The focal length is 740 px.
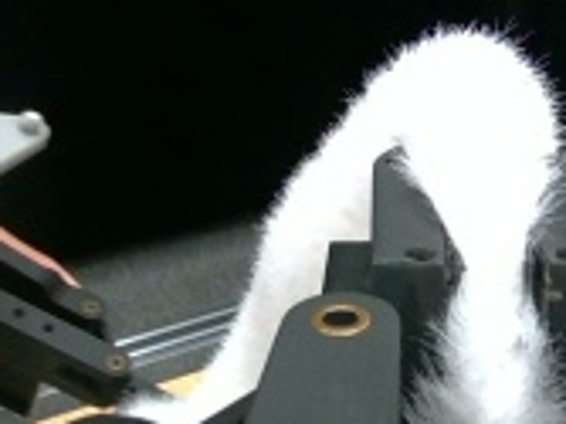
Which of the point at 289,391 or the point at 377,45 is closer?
the point at 289,391

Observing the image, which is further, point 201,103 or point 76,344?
point 201,103

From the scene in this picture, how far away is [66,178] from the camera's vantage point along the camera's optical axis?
1.557 m

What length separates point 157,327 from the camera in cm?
160.0

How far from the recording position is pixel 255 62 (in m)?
1.552

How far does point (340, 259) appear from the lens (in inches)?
3.65

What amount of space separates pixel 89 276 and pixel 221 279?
286 mm

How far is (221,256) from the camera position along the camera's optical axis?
1.788 m

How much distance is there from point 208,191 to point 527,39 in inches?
30.92

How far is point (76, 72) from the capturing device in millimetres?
1416

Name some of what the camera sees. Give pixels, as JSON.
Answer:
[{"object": "white crown", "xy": [476, 140]}]

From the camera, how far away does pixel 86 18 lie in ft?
4.434

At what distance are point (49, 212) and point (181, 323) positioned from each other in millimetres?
352

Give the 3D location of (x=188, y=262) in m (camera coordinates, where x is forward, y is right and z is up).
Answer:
(1.776, -0.210, -0.114)

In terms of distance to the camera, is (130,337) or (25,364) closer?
(25,364)

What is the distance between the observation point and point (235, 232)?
6.134ft

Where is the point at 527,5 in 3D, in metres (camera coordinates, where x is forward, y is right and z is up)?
(1.362, 0.476, 0.404)
